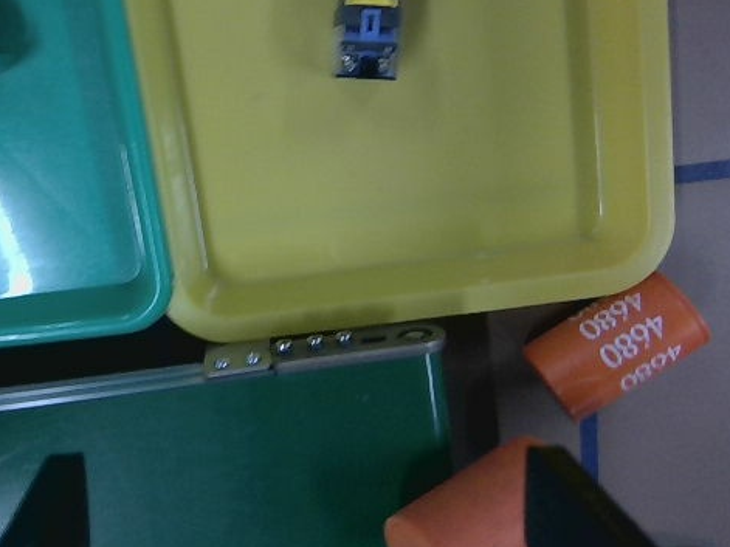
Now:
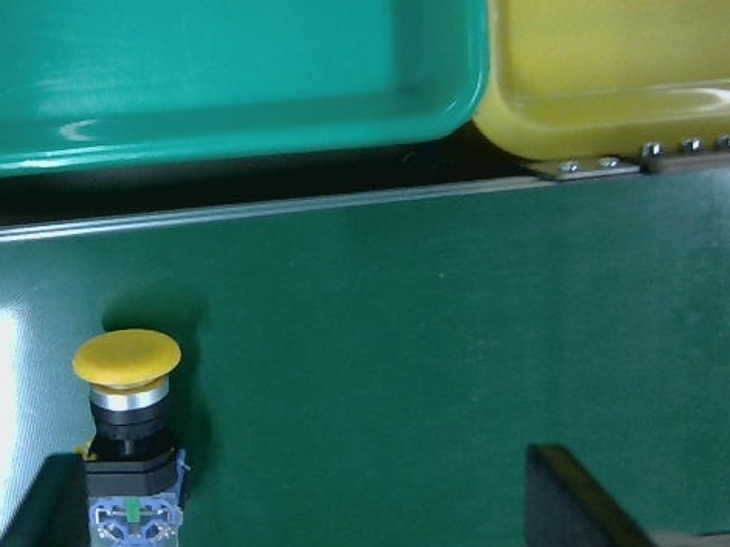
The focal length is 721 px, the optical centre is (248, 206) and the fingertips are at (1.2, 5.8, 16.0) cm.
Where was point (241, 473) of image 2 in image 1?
out of view
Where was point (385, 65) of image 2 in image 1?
[107, 264]
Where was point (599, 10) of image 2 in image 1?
[282, 209]
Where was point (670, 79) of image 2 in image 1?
[344, 266]
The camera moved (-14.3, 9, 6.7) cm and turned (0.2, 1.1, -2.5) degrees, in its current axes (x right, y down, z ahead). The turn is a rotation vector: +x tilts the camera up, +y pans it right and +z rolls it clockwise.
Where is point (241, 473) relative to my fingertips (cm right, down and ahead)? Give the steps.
Same point in image 1: out of view, so can't triangulate
Depth ≈ 28.7 cm
Right of the camera = (x - centre x) × depth / focal length = (241 - 248) × 28.7 / 721 = -0.3 cm
Down from the camera = (y - centre y) × depth / focal length = (473 - 206) × 28.7 / 721 = 10.6 cm
From the fingertips = (right, down, depth) - fingertips = (-0.3, 10.6, 28.7) - (1.2, 5.8, 16.0) = (-1.5, 4.8, 12.7) cm
Between the fingers? no
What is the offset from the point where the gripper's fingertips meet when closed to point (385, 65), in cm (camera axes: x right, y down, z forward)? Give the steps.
Same point in image 1: (107, 264)
Lens distortion: small
Corrected for the turn = (107, 264) rotated by (-0.2, -1.1, 2.5) degrees = (90, 260)
Parallax in x = 90 - 385 = -295 px
Pixels from centre = 90 - 248 = -158 px
Depth = (focal length × move right - pixels from centre × move ahead) / parallax = (721 × (-14.3) - (-158) × 6.7) / (-295) = (-10310.3 - (-1058.6)) / (-295) = -9251.7 / (-295) = 31.4 cm
Right of the camera = (x - centre x) × depth / focal length = (385 - 248) × 31.4 / 721 = 6.0 cm
Down from the camera = (y - centre y) × depth / focal length = (65 - 206) × 31.4 / 721 = -6.1 cm
From the fingertips = (right, down, depth) - fingertips = (6.0, -6.1, 31.4) - (1.2, 5.8, 16.0) = (4.8, -11.9, 15.4) cm
Between the fingers? no
